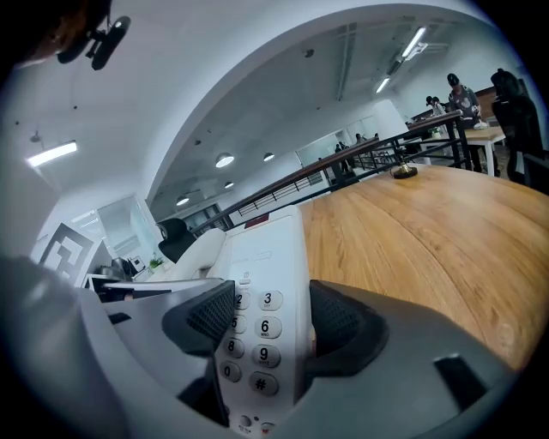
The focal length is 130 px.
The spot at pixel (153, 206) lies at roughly 162 inches from the camera.
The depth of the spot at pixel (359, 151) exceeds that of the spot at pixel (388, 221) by 19 inches.
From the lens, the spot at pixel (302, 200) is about 44 inches away.
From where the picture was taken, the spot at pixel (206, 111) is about 45 inches away.
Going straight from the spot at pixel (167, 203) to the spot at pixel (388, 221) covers 253 inches.
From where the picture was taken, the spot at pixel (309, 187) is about 247 inches away.
